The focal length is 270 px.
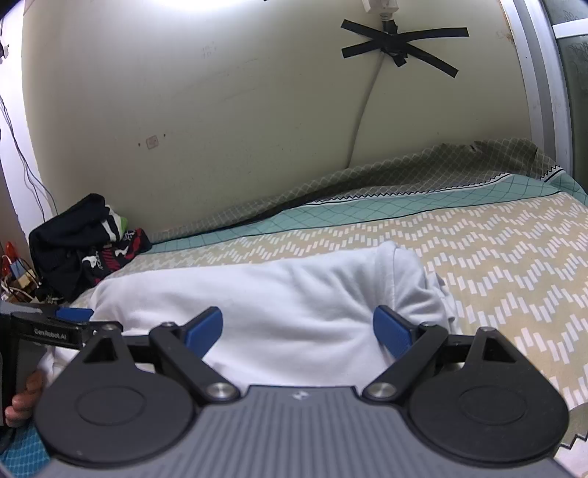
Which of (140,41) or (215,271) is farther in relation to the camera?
(140,41)

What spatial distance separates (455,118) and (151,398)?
500mm

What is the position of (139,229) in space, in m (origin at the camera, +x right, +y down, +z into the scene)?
(-0.363, -0.037, 0.528)

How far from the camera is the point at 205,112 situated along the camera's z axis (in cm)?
44.2

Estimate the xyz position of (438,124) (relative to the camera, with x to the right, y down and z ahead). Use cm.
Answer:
(22.0, -20.3, 38.7)

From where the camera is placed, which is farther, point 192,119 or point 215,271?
point 192,119

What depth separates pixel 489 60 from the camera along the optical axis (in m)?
0.309

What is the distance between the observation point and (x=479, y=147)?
0.363 m

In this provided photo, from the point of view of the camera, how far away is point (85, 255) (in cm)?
42.0

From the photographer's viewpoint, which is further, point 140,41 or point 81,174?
point 81,174

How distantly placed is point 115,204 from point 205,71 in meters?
0.400

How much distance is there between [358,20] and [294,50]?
12.0cm

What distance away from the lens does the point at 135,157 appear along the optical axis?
1.652 feet

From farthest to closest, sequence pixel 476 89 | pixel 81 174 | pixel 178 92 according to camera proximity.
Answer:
pixel 81 174, pixel 178 92, pixel 476 89

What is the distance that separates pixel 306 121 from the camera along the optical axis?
1.404ft

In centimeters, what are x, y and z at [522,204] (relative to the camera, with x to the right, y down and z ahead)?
(25.7, -5.0, 24.8)

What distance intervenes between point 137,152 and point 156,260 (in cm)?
26.7

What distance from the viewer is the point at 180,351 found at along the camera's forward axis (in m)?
0.073

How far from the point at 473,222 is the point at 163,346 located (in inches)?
11.46

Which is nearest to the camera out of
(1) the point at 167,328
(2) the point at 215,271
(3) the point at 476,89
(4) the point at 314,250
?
(1) the point at 167,328

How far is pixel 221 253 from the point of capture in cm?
35.5

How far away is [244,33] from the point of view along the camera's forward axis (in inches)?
14.29

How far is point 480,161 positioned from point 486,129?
0.073m
